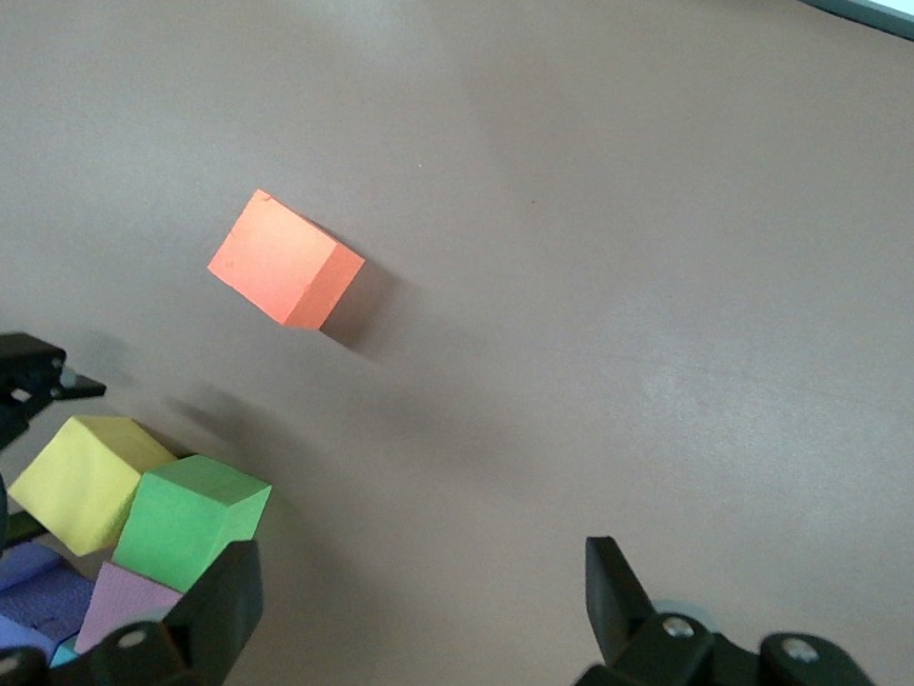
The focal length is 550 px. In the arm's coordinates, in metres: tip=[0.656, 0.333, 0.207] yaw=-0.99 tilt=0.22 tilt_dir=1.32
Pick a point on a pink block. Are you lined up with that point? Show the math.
Pink block: pixel (124, 596)
Spot straight below the gripper: (488, 449)
Gap right in the image: about -0.217 m
Gap up in the image: about -0.081 m
Image right, in the arm's axes = (cos(yaw), sin(yaw)) = (cos(-0.99), sin(-0.99)) = (0.549, -0.836)
Image up, in the arm's axes = (-sin(yaw), cos(yaw)) = (0.836, 0.549)
Move = gap right * image right + gap up * image up = -0.217 * (0.549, -0.836) + (-0.081) * (0.836, 0.549) = (-0.187, 0.137) m
Target = tip + move = (0.656, 0.333) + (-0.187, 0.137) = (0.469, 0.470) m
Length of the move = sqrt((-0.187)^2 + 0.137^2) = 0.232 m
Lined up (within 0.02 m)? 0.232 >= 0.02, so no
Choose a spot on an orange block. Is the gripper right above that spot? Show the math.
Orange block: pixel (293, 270)
Spot straight below the gripper: (488, 449)
Gap right in the image: about -0.108 m
Gap up in the image: about 0.113 m
Image right, in the arm's axes = (cos(yaw), sin(yaw)) = (cos(-0.99), sin(-0.99)) = (0.549, -0.836)
Image up, in the arm's axes = (-sin(yaw), cos(yaw)) = (0.836, 0.549)
Move = gap right * image right + gap up * image up = -0.108 * (0.549, -0.836) + 0.113 * (0.836, 0.549) = (0.035, 0.152) m
Target = tip + move = (0.656, 0.333) + (0.035, 0.152) = (0.691, 0.485) m
Length of the move = sqrt(0.035^2 + 0.152^2) = 0.156 m
Lined up (within 0.02 m)? 0.156 >= 0.02, so no
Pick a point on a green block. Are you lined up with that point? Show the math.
Green block: pixel (194, 503)
Spot straight below the gripper: (488, 449)
Gap right in the image: about -0.172 m
Gap up in the image: about -0.025 m
Image right, in the arm's axes = (cos(yaw), sin(yaw)) = (cos(-0.99), sin(-0.99)) = (0.549, -0.836)
Image up, in the arm's axes = (-sin(yaw), cos(yaw)) = (0.836, 0.549)
Move = gap right * image right + gap up * image up = -0.172 * (0.549, -0.836) + (-0.025) * (0.836, 0.549) = (-0.115, 0.130) m
Target = tip + move = (0.656, 0.333) + (-0.115, 0.130) = (0.541, 0.463) m
Length of the move = sqrt((-0.115)^2 + 0.130^2) = 0.174 m
Lined up (within 0.02 m)? 0.174 >= 0.02, so no
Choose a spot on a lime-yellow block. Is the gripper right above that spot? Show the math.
Lime-yellow block: pixel (80, 482)
Spot straight below the gripper: (488, 449)
Gap right in the image: about -0.249 m
Gap up in the image: about -0.013 m
Image right, in the arm's axes = (cos(yaw), sin(yaw)) = (cos(-0.99), sin(-0.99)) = (0.549, -0.836)
Image up, in the arm's axes = (-sin(yaw), cos(yaw)) = (0.836, 0.549)
Move = gap right * image right + gap up * image up = -0.249 * (0.549, -0.836) + (-0.013) * (0.836, 0.549) = (-0.148, 0.201) m
Target = tip + move = (0.656, 0.333) + (-0.148, 0.201) = (0.508, 0.534) m
Length of the move = sqrt((-0.148)^2 + 0.201^2) = 0.250 m
Lined up (within 0.02 m)? 0.250 >= 0.02, so no
